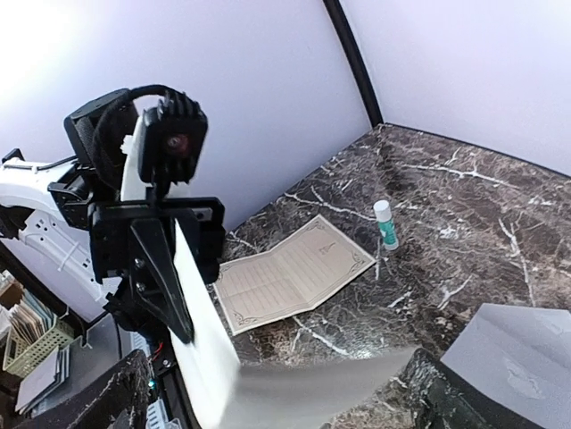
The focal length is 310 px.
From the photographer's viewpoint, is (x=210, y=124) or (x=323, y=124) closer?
(x=210, y=124)

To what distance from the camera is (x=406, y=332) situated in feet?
1.172

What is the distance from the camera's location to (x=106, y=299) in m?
0.441

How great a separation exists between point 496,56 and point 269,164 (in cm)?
56.9

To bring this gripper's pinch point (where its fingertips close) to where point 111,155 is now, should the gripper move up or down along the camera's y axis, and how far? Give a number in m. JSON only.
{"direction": "up", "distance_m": 0.100}

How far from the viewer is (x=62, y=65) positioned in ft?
1.506

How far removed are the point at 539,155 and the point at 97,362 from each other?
40.65 inches

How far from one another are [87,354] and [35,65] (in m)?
0.657

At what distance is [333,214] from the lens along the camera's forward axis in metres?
0.606

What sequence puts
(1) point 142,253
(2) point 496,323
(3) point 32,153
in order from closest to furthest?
(1) point 142,253 → (2) point 496,323 → (3) point 32,153

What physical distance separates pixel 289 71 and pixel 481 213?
534 mm

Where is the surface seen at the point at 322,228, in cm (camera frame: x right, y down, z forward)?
(8.8, 2.5, 58.7)

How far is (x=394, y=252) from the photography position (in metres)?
0.466

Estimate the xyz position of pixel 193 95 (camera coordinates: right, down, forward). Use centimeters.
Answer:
(-18.2, -25.9, 61.2)

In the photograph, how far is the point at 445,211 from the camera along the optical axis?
476 mm

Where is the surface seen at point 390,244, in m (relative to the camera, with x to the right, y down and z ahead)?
(0.182, 0.047, 0.467)

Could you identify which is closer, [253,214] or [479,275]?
[479,275]

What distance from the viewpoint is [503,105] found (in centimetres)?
46.2

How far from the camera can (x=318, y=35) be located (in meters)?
0.692

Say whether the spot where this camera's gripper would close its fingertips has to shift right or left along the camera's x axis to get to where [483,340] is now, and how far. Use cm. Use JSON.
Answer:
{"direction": "right", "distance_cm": 25.2}

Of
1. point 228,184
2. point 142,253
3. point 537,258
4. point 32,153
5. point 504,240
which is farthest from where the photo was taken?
point 228,184

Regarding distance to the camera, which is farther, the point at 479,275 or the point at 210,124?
the point at 210,124

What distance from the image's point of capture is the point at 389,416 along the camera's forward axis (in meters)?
0.285

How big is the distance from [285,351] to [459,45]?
2.097 feet

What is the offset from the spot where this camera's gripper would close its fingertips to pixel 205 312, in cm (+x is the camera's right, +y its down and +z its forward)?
(-3.2, -0.9, 3.5)

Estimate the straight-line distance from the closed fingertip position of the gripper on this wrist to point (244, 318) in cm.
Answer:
36.6

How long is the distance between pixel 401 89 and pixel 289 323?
621mm
